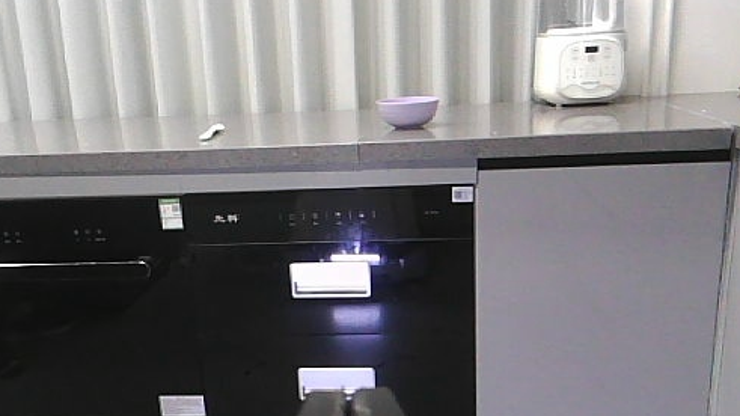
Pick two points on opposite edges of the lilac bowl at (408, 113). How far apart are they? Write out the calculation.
Actual size ≈ 11.9 cm
Edges: (379, 113), (436, 113)
Size in the image = 436 - 379 = 57 px
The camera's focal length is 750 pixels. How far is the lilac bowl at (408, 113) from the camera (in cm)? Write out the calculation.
Depth = focal length × actual size / size in the image = 750 × 11.9 / 57 = 156.6 cm
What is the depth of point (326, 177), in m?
1.458
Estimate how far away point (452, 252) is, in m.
1.482
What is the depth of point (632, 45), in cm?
189.9
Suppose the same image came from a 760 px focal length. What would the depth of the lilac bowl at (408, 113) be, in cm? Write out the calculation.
Depth = focal length × actual size / size in the image = 760 × 11.9 / 57 = 158.7 cm
